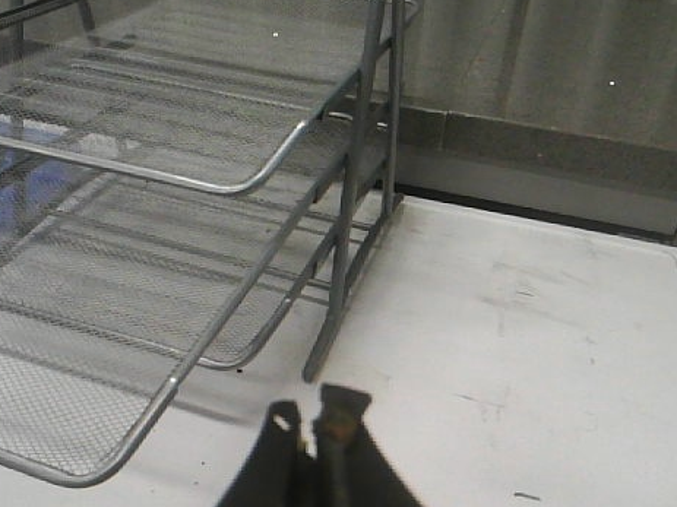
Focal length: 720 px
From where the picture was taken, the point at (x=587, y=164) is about 0.670 meters away.
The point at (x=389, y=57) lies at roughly 0.550 meters from the camera.
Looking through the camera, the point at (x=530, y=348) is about 0.547 meters away.
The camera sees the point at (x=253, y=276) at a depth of 0.392 meters.
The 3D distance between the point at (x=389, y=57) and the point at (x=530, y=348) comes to 0.243 meters.
